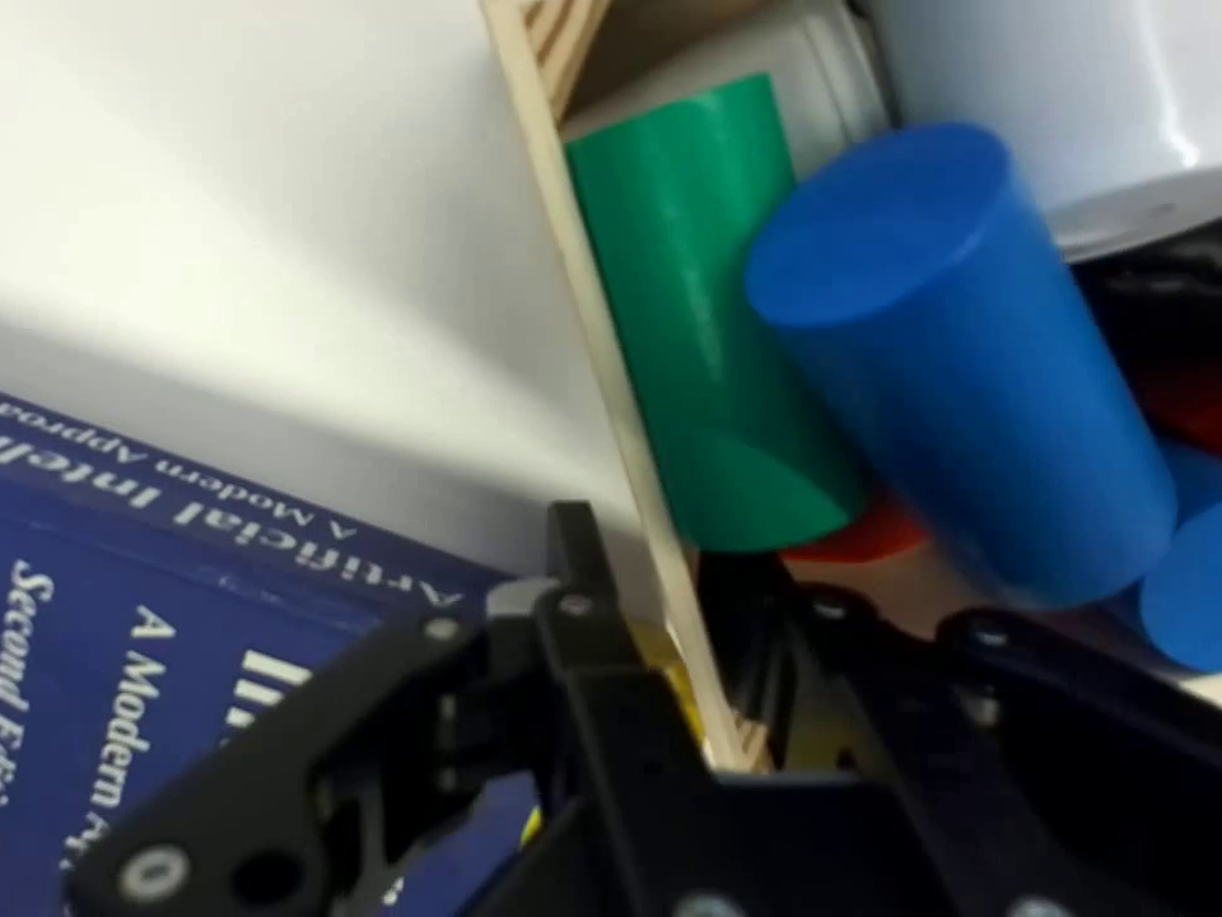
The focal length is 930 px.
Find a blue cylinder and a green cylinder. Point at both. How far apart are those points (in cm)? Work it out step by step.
Blue cylinder: at (915, 294), depth ≈ 10.1 cm
Green cylinder: at (684, 173), depth ≈ 11.8 cm
Offset across the image ≈ 2.8 cm
Depth offset = 11.8 − 10.1 = 1.7 cm
Straight-line distance = √(offset across the image² + depth offset²) = √(2.8² + 1.7²) = 3.3 cm
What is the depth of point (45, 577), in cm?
16.5
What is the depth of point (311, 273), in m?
0.190
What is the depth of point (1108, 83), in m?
0.108
